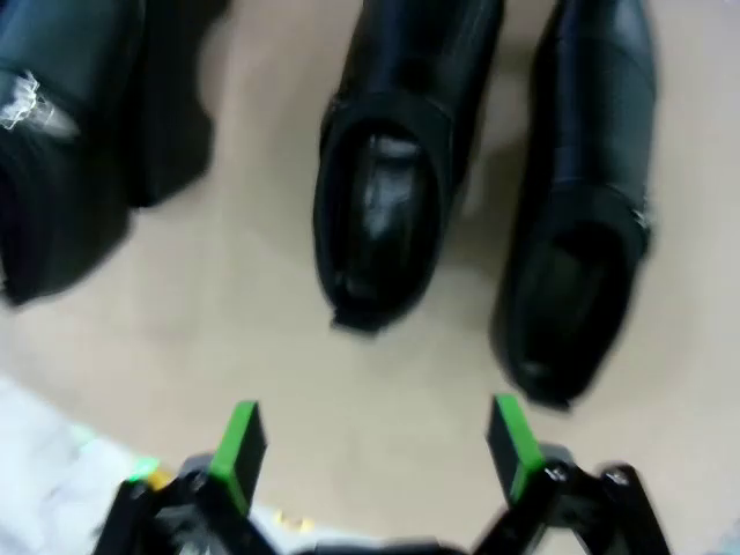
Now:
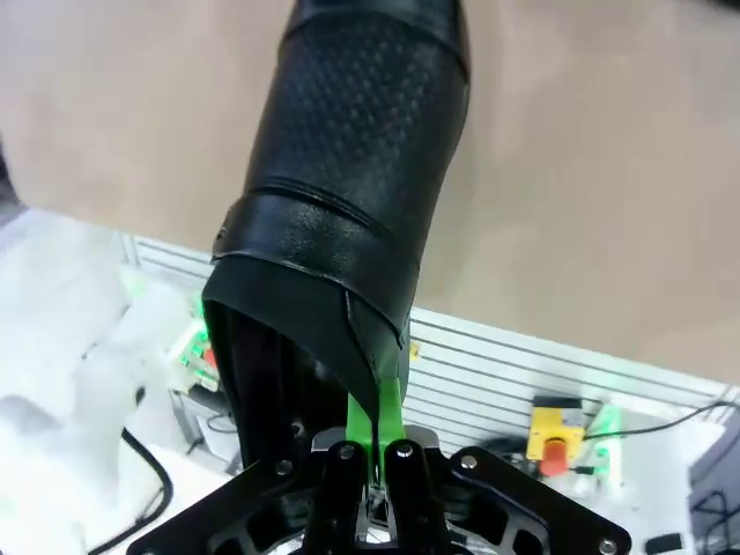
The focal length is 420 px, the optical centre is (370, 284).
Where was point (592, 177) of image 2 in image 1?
[405, 458]
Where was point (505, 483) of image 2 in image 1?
on the gripper
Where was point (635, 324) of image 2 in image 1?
[455, 534]
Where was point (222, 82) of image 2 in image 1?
[149, 360]
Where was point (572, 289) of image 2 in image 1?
[401, 515]
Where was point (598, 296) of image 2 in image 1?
[421, 519]
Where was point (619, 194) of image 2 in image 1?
[426, 467]
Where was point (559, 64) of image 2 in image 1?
[376, 394]
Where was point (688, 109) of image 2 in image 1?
[481, 417]
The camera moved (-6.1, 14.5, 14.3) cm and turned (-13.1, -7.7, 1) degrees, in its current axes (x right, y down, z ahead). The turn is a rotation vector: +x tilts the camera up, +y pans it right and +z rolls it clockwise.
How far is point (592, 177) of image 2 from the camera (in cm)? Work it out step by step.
In image 1: (405, 458)
Lens distortion: too large to triangulate
Depth by eye: about 24.5 cm
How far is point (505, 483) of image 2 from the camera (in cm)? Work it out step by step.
In image 1: it moves with the camera, so can't triangulate
Depth by eye: about 9.1 cm
